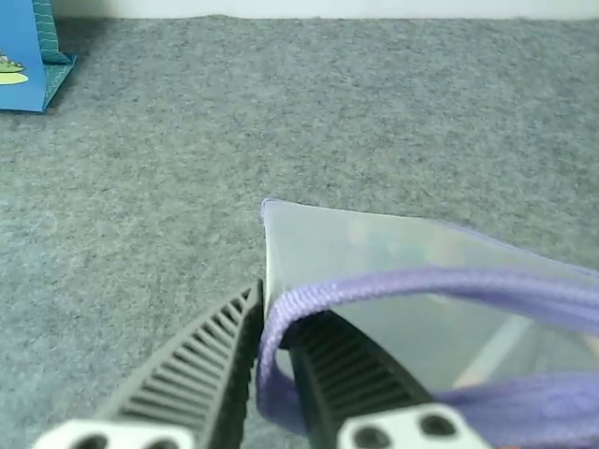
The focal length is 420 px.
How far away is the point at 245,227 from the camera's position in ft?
1.013

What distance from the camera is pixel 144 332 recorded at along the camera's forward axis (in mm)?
268

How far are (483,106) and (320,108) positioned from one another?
14.4 centimetres

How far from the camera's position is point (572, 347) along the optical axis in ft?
0.794

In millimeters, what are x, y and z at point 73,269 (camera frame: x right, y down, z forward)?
(-154, 31, 291)

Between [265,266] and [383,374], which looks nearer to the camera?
[383,374]

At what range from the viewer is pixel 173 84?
39.2 centimetres

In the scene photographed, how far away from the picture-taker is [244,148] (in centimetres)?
35.0

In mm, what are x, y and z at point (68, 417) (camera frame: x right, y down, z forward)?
(-131, 110, 242)

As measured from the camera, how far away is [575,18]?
1.456ft

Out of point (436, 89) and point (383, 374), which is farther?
point (436, 89)

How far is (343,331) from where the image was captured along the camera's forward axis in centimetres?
10.6

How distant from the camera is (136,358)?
0.850 feet

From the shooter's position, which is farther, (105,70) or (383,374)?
(105,70)

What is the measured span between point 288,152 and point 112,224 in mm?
146

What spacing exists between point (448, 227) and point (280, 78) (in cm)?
20.8

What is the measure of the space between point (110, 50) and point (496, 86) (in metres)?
0.370

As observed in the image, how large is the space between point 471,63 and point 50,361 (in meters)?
0.424

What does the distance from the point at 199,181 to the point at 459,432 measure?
11.33 inches

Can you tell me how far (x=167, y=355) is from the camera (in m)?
0.096

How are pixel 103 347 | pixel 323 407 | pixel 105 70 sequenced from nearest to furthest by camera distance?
pixel 323 407
pixel 103 347
pixel 105 70

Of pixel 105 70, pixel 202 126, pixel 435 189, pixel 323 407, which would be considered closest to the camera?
pixel 323 407

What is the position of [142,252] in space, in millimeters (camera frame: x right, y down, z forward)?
(-109, 19, 298)
